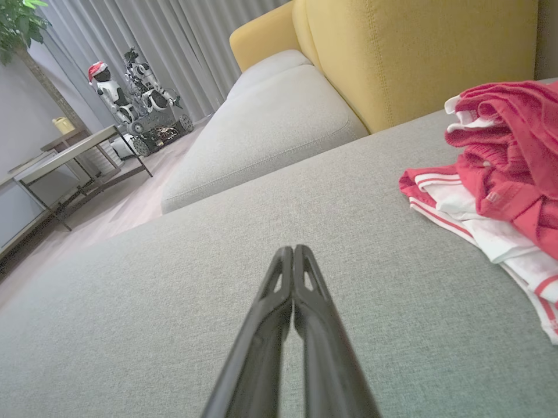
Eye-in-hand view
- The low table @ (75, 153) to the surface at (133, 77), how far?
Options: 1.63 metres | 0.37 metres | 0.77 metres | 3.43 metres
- 1.63 metres
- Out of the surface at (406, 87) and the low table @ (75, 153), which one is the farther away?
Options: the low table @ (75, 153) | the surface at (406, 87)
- the low table @ (75, 153)
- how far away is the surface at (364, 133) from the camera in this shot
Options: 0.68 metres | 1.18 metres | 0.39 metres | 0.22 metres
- 0.68 metres
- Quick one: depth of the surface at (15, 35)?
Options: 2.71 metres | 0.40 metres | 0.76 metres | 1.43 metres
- 2.71 metres
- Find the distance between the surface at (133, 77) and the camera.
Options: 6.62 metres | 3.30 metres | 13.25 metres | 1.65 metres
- 3.30 metres
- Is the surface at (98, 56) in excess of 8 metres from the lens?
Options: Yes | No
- No
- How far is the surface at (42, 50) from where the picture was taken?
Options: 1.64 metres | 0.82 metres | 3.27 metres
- 3.27 metres
